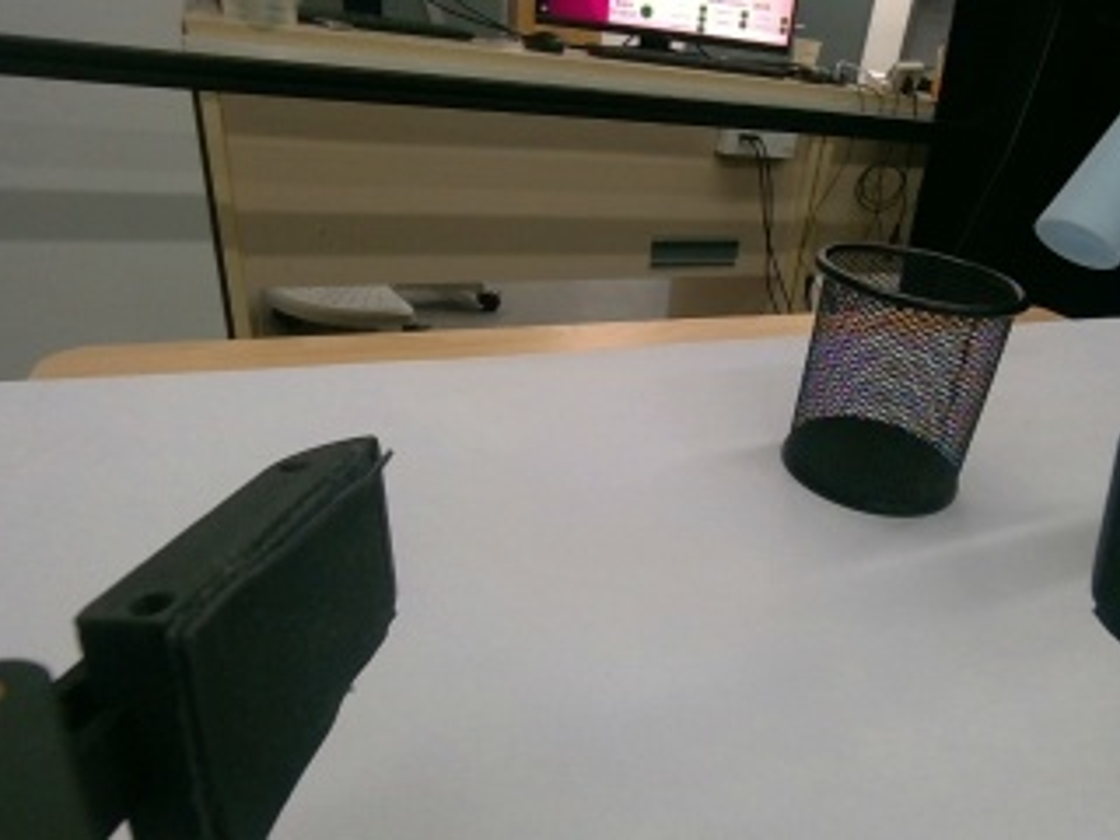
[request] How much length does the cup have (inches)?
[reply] ~5 inches
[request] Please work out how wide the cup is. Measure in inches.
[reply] ~3 inches
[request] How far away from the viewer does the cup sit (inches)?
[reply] ~12 inches
